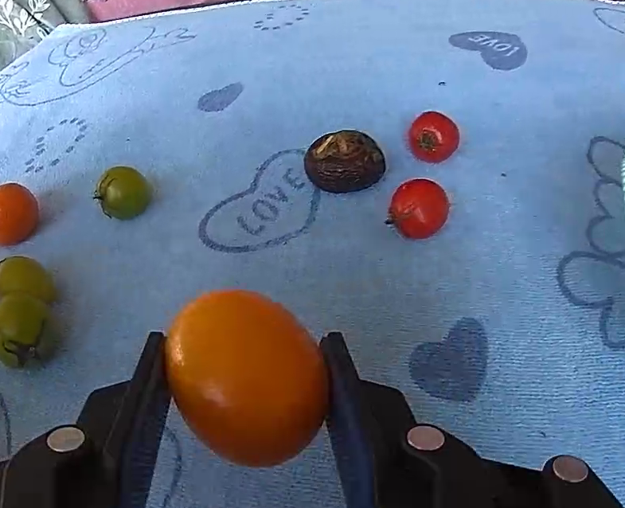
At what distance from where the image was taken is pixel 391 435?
83 millimetres

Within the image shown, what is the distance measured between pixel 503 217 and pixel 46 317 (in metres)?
0.217

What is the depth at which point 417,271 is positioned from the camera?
21.2 cm

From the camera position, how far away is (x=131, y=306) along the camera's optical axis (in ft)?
0.714

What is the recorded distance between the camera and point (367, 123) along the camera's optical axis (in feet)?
0.957

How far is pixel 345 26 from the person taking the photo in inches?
15.93

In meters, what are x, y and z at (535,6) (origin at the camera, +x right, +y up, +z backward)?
(0.226, 0.232, -0.398)

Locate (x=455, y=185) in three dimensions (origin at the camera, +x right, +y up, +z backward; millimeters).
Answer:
(75, 35, -245)

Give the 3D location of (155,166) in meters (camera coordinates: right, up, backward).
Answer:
(-0.097, 0.054, -0.289)

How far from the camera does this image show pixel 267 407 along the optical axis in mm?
97

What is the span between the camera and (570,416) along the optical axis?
0.514 ft

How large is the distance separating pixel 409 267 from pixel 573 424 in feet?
0.324

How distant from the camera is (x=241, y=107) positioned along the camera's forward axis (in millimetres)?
324

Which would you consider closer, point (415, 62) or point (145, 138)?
point (145, 138)

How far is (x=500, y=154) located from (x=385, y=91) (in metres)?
0.096

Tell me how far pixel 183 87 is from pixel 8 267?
8.23 inches

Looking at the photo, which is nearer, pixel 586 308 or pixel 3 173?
pixel 586 308

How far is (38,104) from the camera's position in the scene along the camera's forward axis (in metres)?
0.374

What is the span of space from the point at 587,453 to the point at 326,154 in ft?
0.597

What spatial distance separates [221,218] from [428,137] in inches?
4.59

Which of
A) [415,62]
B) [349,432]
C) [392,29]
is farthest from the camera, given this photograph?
[392,29]

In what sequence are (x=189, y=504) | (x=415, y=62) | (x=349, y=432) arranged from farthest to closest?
(x=415, y=62) > (x=189, y=504) > (x=349, y=432)

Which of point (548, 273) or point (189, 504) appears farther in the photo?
point (548, 273)
